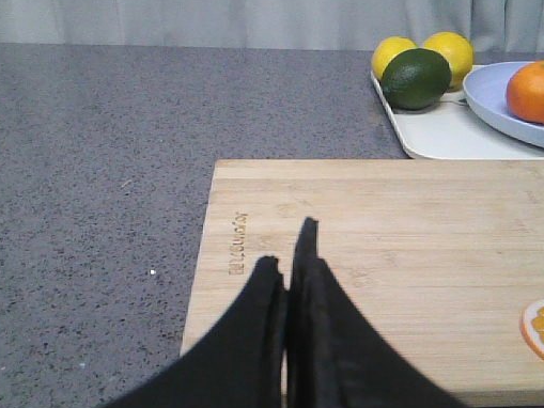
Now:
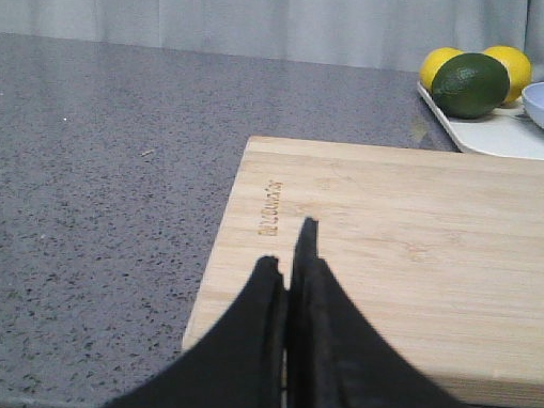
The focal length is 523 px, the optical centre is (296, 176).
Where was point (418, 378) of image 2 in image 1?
on the gripper
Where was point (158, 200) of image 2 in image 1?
[141, 237]
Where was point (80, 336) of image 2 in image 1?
[93, 383]
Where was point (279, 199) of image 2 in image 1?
[245, 232]
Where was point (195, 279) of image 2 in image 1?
[179, 318]
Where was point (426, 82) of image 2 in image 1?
[377, 74]
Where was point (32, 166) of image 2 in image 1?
[25, 211]
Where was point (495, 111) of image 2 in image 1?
[441, 97]
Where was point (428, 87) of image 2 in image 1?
[378, 79]
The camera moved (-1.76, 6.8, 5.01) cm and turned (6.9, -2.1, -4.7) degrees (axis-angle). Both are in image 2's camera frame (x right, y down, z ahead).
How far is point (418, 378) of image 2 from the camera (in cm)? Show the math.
Match in image 1: it moves with the camera, so can't triangulate
Estimated depth ≈ 7.3 cm
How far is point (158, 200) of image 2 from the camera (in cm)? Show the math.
Match in image 1: (141, 237)
Lens distortion: small
Corrected for the turn = (141, 237) rotated by (-6.9, 2.1, 4.7) degrees = (152, 289)
Shift in y = 289 - 200 = 89 px
Pixels from centre = 289 - 176 = 113 px
Depth = (focal length × move down - pixels from centre × move ahead) / shift = (523 × 6.8 - 113 × 5.01) / 89 = (3556.4 - 566.13) / 89 = 2990.27 / 89 = 33.6 cm
